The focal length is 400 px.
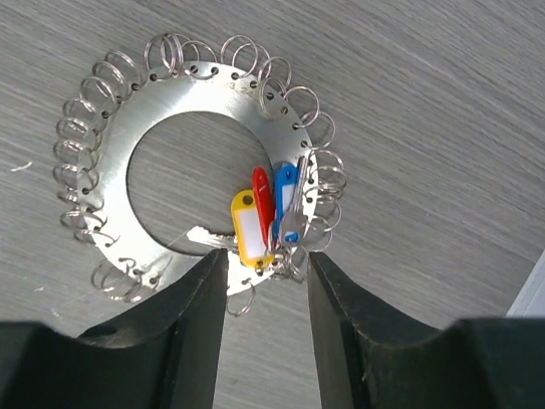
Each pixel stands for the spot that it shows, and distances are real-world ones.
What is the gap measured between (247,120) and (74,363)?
200 millimetres

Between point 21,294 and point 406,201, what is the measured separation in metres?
0.244

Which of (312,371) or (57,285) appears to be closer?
(57,285)

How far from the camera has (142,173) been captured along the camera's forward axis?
0.229m

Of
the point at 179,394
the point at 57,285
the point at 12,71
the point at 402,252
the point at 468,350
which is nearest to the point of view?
the point at 468,350

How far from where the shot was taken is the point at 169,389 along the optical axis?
63 millimetres

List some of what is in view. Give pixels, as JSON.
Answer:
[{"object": "flat silver ring", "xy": [158, 96]}]

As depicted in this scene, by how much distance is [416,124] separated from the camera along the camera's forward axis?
9.69 inches

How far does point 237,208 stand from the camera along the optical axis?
0.769ft

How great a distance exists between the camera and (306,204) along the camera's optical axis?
242 millimetres

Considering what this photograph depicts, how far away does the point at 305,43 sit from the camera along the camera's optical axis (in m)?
0.229

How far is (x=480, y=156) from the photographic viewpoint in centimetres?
25.6

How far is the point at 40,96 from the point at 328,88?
0.162m

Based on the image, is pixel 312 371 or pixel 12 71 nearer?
pixel 12 71

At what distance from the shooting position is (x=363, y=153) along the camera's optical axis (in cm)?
24.5

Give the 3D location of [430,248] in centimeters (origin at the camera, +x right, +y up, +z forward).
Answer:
(10.6, -3.0, 26.3)

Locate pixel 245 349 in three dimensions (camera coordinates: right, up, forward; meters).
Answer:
(-0.018, -0.095, 0.257)

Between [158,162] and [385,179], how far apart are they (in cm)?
14.0
